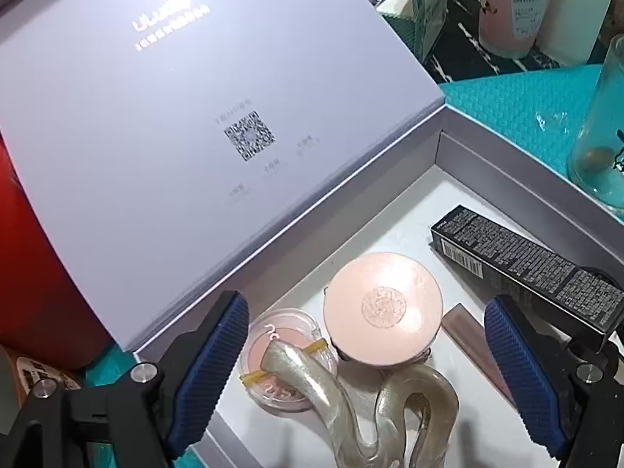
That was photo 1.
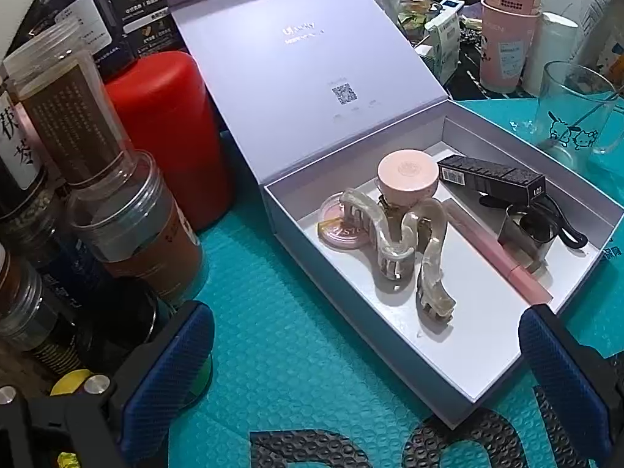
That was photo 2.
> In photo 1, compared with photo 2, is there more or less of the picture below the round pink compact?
Less.
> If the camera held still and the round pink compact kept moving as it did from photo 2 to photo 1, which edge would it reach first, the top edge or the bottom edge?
The bottom edge.
